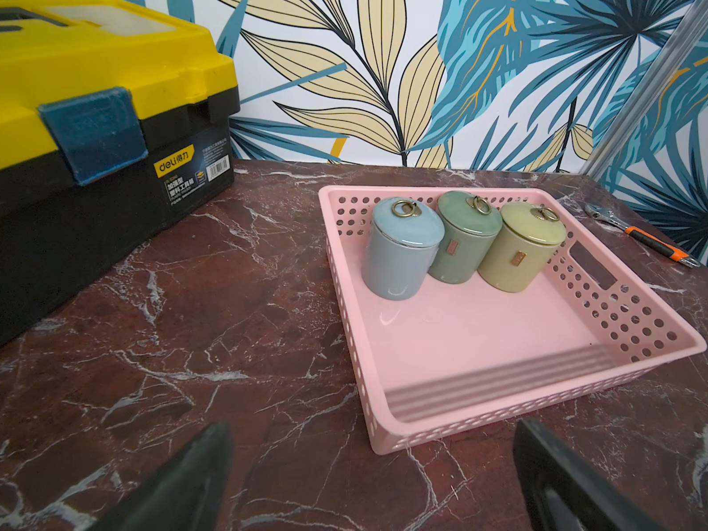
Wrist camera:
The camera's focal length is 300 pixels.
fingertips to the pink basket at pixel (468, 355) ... 25 cm
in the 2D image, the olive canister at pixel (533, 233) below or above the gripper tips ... above
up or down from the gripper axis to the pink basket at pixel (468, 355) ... down
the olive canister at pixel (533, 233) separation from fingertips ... 32 cm
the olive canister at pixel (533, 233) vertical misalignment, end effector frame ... down 4 cm
